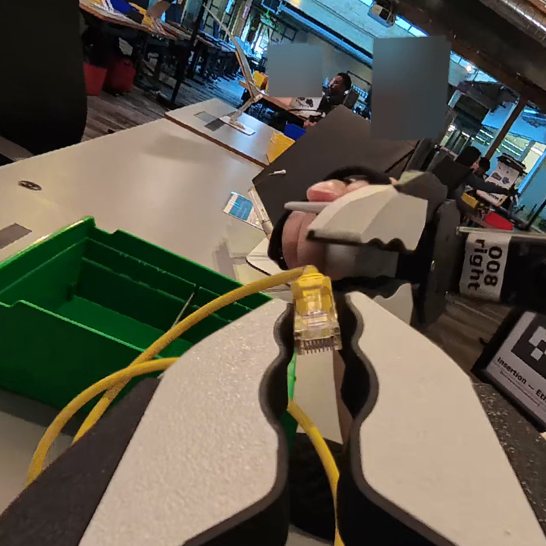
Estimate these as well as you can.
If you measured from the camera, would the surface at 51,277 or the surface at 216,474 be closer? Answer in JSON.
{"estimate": "surface at 216,474"}
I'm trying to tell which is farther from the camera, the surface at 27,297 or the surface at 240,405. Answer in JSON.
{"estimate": "surface at 27,297"}
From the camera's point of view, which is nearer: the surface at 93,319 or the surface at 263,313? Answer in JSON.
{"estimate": "surface at 263,313"}
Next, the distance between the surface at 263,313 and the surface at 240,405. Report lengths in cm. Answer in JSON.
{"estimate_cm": 3.3}
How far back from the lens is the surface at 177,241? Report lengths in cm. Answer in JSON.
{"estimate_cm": 95.9}
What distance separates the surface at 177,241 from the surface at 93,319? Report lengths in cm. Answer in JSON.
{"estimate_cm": 40.5}
